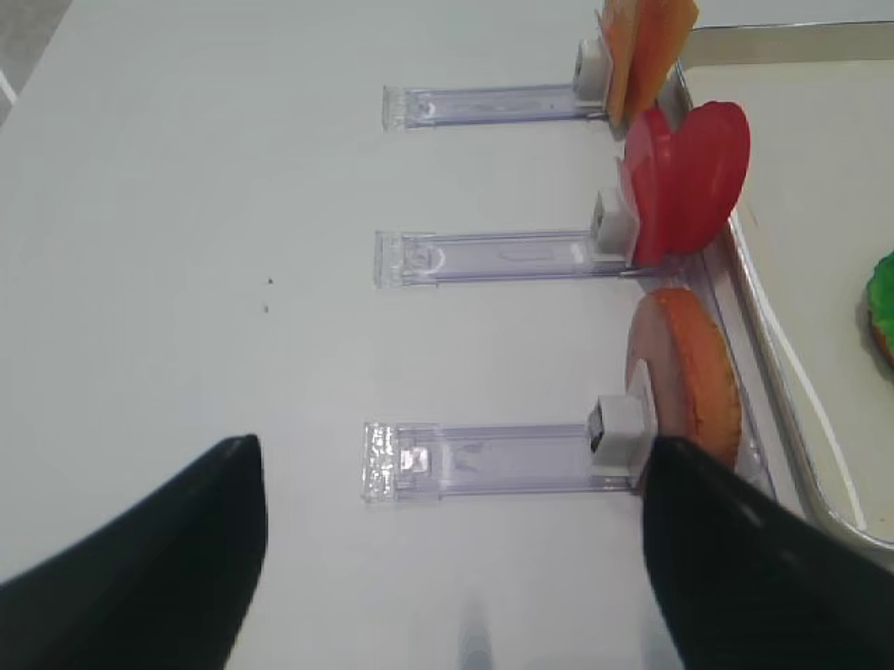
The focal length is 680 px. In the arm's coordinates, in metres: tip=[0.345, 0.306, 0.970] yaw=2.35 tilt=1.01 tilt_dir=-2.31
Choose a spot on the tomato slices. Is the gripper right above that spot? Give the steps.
Tomato slices: pixel (687, 179)
Spot straight below the gripper: (487, 659)
Error right in the image ~ 0.112 m
Error up in the image ~ 0.210 m
Image right, in the arm's axes = (cos(yaw), sin(yaw)) = (cos(2.35), sin(2.35)) = (-0.703, 0.711)
Image up, in the arm's axes = (-sin(yaw), cos(yaw)) = (-0.711, -0.703)
Move = error right * image right + error up * image up = 0.112 * (-0.703, 0.711) + 0.210 * (-0.711, -0.703) = (-0.228, -0.068) m
Target = tip + move = (0.345, 0.306) + (-0.228, -0.068) = (0.117, 0.238) m
Distance to move = sqrt((-0.228)**2 + (-0.068)**2) = 0.238 m
Lined up (within 0.02 m)? 0.238 >= 0.02, so no
